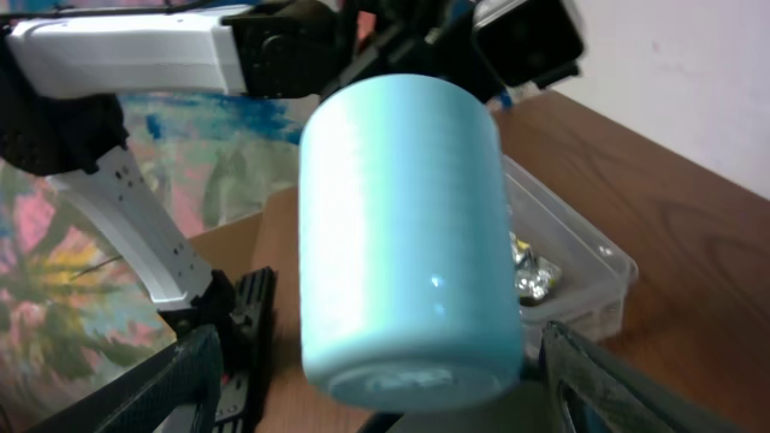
the 3d offset from hand to the cup near (x=409, y=217) in hand frame
I need it in m. Format: JSON Count right and up and forward as positive. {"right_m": 0.007, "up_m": 0.030, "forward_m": 0.017}
